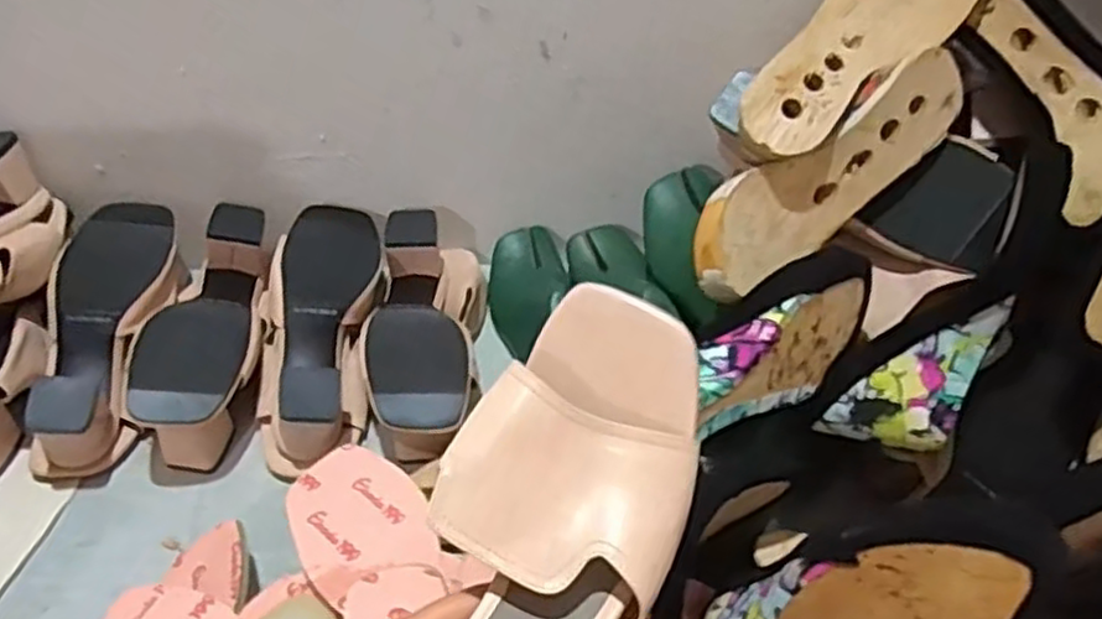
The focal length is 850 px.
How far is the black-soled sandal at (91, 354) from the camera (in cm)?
70.5
